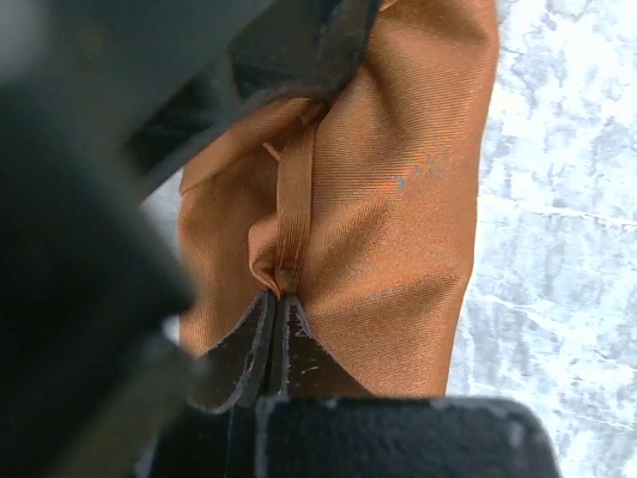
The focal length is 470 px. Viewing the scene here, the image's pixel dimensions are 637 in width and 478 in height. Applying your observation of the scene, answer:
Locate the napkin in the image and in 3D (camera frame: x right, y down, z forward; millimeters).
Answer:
[396, 197], at (22, -12, 136)

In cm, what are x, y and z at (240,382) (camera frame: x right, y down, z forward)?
(-1.3, 2.4, 7.7)

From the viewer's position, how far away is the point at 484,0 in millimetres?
132

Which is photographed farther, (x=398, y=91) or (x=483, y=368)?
(x=483, y=368)

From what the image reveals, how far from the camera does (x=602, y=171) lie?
5.91 inches

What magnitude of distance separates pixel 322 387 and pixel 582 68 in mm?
125

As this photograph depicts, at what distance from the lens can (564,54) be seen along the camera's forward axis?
0.140m

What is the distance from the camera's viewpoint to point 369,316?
152 mm

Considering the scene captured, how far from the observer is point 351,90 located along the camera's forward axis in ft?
0.445

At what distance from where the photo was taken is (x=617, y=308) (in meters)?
0.164

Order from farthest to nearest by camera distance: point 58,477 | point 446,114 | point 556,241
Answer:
point 556,241
point 446,114
point 58,477

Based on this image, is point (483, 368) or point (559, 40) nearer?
point (559, 40)

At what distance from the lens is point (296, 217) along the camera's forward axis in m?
0.141

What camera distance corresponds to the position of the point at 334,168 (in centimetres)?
13.8

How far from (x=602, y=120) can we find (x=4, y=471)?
0.545ft

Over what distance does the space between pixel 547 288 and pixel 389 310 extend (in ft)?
0.183

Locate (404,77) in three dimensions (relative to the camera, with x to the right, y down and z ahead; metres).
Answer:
(0.024, -0.046, 0.134)
